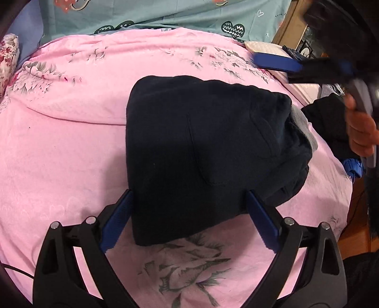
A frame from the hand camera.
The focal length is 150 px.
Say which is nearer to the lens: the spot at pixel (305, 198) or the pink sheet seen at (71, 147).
pink sheet seen at (71, 147)

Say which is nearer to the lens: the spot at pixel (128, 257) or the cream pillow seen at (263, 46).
spot at pixel (128, 257)

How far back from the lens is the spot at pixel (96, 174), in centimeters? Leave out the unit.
12.3

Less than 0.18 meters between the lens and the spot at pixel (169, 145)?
Yes

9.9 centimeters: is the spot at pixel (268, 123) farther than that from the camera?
Yes

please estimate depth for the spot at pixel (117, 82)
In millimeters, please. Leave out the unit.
204

